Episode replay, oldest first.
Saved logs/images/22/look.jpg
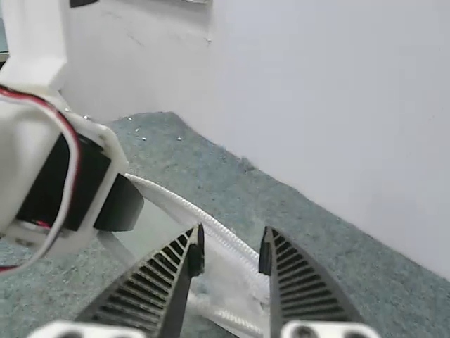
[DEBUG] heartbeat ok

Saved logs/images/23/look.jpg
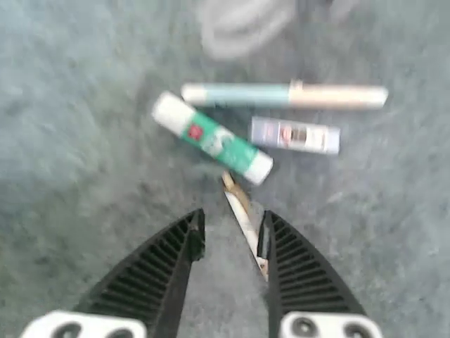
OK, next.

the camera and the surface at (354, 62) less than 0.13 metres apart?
No.
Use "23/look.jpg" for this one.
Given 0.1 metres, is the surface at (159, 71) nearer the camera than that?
No.
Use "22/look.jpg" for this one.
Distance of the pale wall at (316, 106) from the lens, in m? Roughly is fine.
0.47
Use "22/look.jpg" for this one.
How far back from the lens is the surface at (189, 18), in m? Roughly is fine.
0.59
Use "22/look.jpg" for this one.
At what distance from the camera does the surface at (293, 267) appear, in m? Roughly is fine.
0.10
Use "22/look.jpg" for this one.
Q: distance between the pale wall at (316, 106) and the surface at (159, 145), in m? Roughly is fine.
0.33
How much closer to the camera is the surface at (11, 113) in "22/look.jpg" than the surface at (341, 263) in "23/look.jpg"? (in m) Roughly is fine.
0.10
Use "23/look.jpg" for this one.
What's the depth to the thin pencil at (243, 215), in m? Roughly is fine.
0.21
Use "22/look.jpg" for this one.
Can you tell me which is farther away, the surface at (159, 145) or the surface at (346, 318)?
surface at (159, 145)
